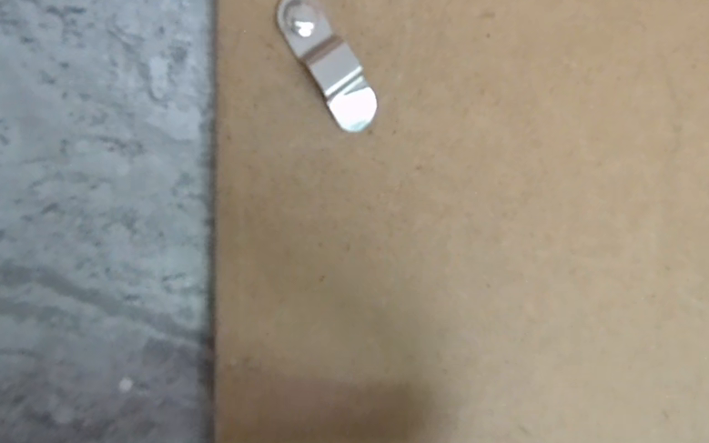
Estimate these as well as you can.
How far does the spot at (322, 113) sit from the spot at (239, 402)?
1: 45 millimetres 2: 68 millimetres 3: 102 millimetres
Answer: 1
How far does the spot at (231, 242) sit from the spot at (629, 298)?
1: 51 millimetres 2: 79 millimetres 3: 22 millimetres 4: 33 millimetres
Answer: 2
How far does the spot at (546, 28) sit from the spot at (145, 434)?
1: 47 millimetres 2: 93 millimetres 3: 183 millimetres
Answer: 2
Report the depth value at the spot at (145, 434).
1: 359 millimetres 2: 188 millimetres 3: 688 millimetres 4: 98 millimetres
Answer: 4
What's the camera depth reading for the spot at (629, 298)?
1: 460 millimetres 2: 123 millimetres 3: 889 millimetres 4: 238 millimetres
Answer: 2
